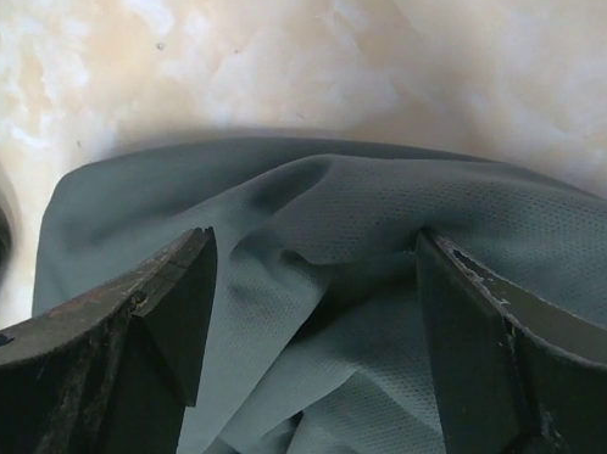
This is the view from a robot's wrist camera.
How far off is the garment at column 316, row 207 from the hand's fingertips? roughly 1.3cm
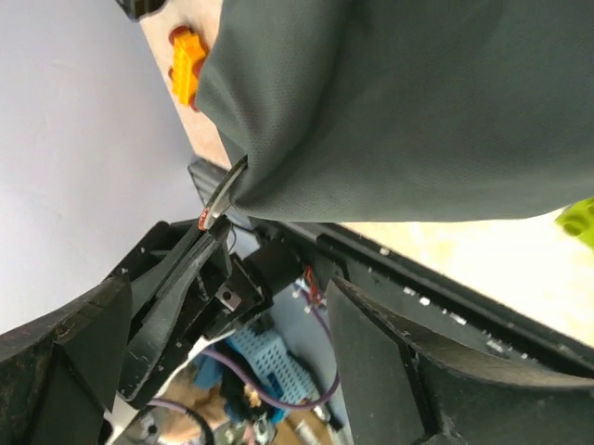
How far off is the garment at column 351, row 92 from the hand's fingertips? roughly 9.4cm
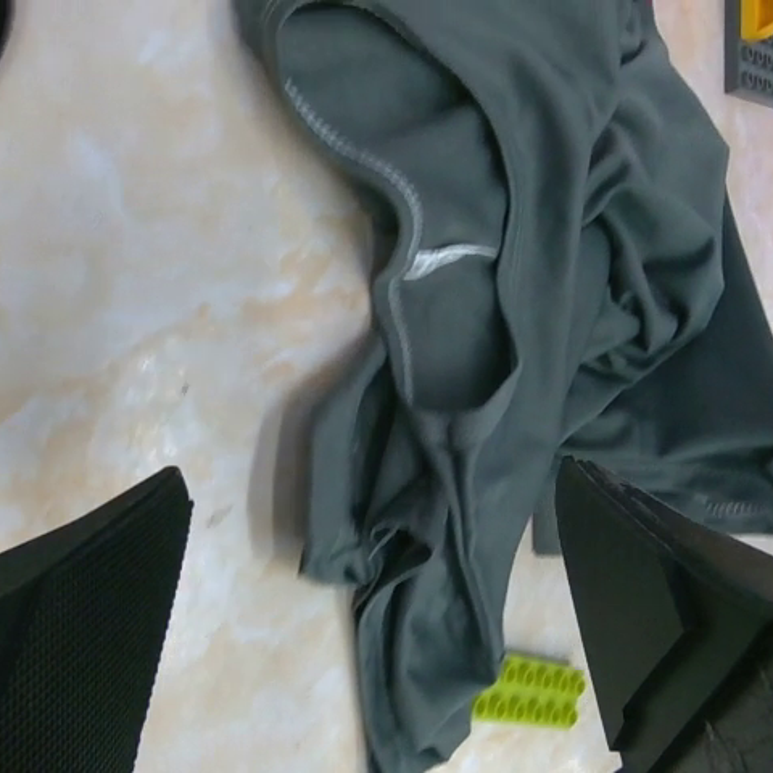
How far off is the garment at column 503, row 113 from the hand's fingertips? roughly 17.5cm
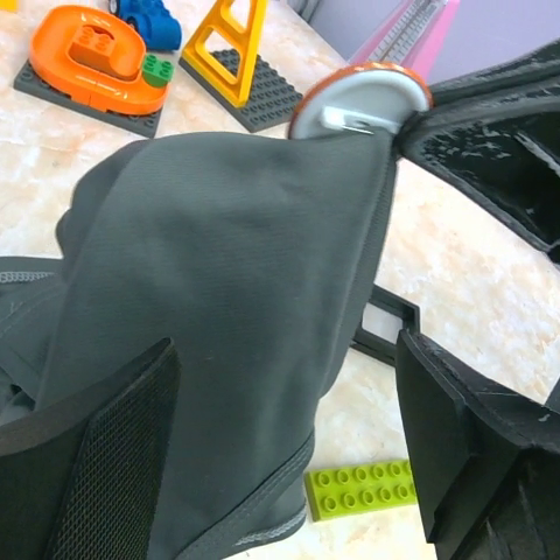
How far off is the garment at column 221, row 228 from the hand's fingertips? roughly 4.0cm
